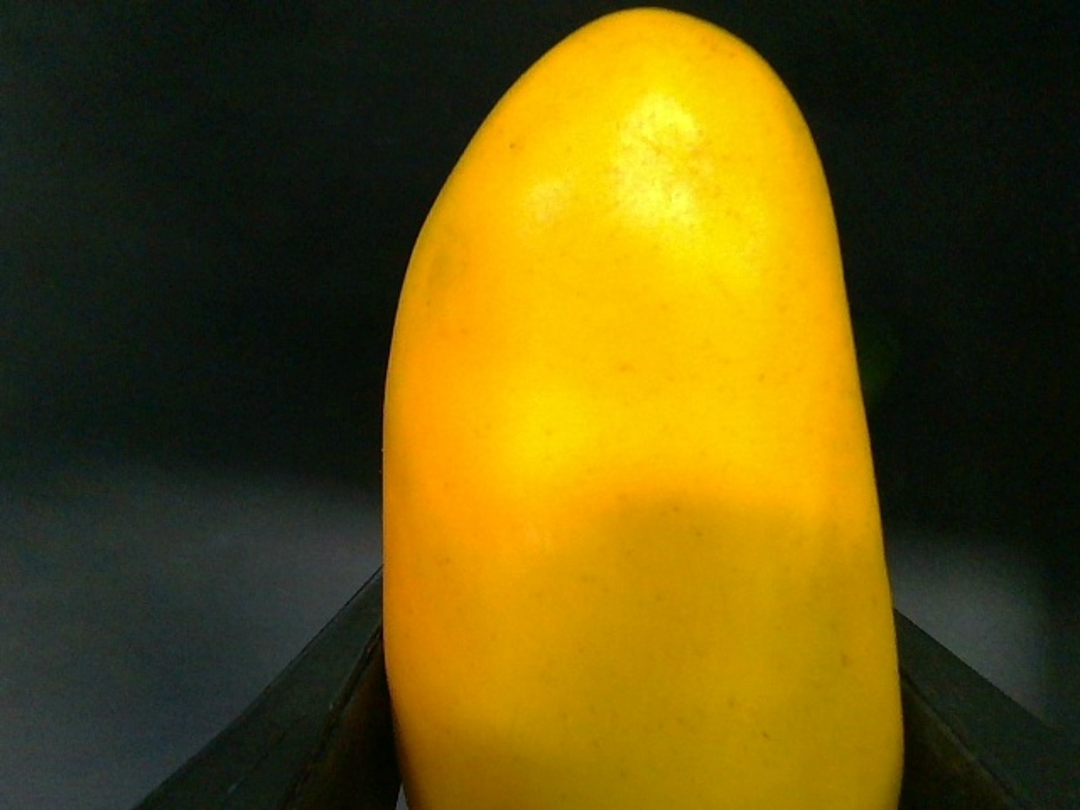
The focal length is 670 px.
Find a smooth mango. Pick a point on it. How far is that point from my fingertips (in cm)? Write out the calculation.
Where the fingertips would meet: at (594, 563), depth ≈ 10.0 cm
Smooth mango: at (638, 608), depth ≈ 6.1 cm
Ahead = object depth − fingertip depth = 6.1 − 10.0 = -3.9 cm
Right of the fingertips ≈ 0.1 cm
Down from the fingertips ≈ -0.5 cm
Straight-line distance = √(ahead² + right² + down²) = √((-3.9)² + 0.1² + (-0.5)²) = 3.9 cm
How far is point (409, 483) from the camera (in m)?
0.068
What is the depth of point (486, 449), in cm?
6.3
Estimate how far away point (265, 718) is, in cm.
6.5
